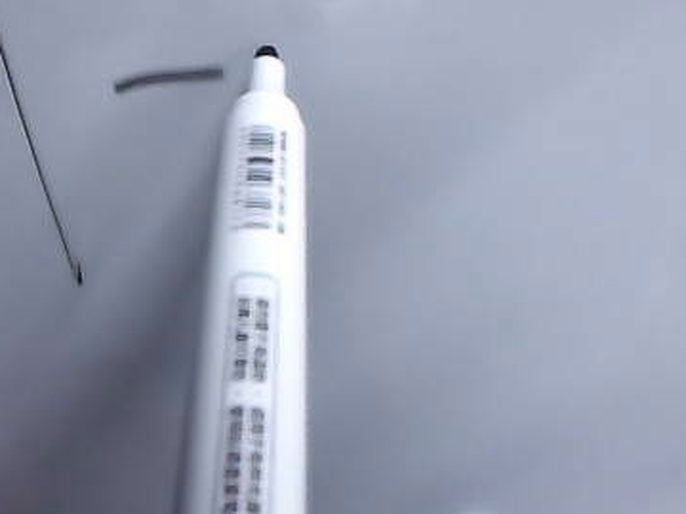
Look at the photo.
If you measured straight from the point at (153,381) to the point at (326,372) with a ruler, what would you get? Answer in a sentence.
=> That's roughly 63 millimeters.
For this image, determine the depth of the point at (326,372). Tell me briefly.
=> Close to 232 millimeters.
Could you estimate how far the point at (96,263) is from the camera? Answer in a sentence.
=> The depth is 239 millimeters.
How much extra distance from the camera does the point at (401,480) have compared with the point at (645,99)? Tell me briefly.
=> Estimated 96 millimeters.
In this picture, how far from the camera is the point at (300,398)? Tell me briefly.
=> 106 millimeters or so.
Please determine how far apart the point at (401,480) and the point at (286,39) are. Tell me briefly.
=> Around 135 millimeters, point to point.
